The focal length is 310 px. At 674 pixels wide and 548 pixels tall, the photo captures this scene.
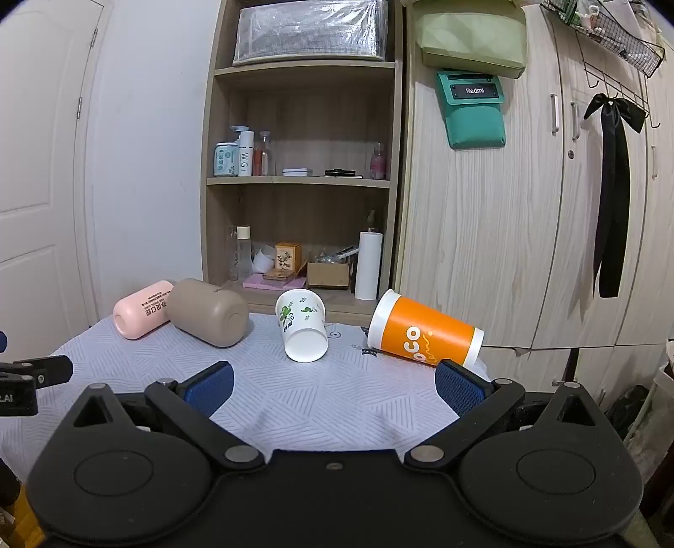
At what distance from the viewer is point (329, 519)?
0.135 feet

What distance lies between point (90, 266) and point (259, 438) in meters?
1.46

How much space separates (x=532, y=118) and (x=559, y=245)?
30.7 centimetres

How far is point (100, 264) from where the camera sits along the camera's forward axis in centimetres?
121.4

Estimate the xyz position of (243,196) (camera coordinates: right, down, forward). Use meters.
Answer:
(-0.301, -0.318, 0.972)

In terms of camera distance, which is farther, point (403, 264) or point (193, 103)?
point (193, 103)

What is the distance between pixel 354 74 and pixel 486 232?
1.657ft

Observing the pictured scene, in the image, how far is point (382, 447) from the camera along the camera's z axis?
25.0 cm

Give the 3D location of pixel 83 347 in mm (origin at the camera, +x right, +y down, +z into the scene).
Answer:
(-358, 78, 335)

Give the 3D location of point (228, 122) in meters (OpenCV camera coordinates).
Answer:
(-0.307, -0.487, 0.769)

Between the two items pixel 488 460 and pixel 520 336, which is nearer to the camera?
pixel 488 460

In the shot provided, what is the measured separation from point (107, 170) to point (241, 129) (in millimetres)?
842

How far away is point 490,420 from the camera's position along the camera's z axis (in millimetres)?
66

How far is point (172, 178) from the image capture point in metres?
1.08

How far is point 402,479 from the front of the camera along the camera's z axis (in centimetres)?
5.0

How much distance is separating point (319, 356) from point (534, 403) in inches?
12.52

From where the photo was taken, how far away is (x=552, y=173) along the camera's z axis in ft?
1.83

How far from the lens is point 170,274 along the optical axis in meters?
1.20

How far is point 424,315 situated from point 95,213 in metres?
1.51

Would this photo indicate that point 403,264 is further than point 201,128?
No

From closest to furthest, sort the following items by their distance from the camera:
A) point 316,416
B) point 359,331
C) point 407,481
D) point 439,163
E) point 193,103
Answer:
point 407,481 < point 316,416 < point 359,331 < point 439,163 < point 193,103

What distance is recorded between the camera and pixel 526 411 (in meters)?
0.08

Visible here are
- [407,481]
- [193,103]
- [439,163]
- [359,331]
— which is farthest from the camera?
[193,103]
